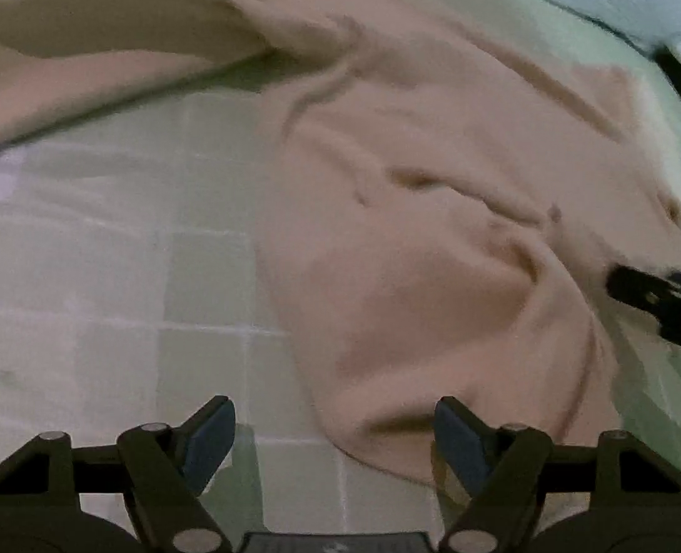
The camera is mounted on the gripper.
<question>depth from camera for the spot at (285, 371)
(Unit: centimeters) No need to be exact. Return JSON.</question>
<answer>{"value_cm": 18}</answer>
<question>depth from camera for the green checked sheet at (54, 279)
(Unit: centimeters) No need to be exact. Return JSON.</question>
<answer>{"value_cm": 17}</answer>
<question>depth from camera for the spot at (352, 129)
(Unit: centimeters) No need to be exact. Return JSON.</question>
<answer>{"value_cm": 26}</answer>
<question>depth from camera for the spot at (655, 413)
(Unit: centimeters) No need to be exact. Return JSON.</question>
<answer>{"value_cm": 23}</answer>
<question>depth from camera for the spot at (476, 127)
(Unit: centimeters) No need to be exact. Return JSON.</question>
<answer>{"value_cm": 29}</answer>
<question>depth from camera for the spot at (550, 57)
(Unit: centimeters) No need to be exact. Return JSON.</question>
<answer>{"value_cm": 39}</answer>
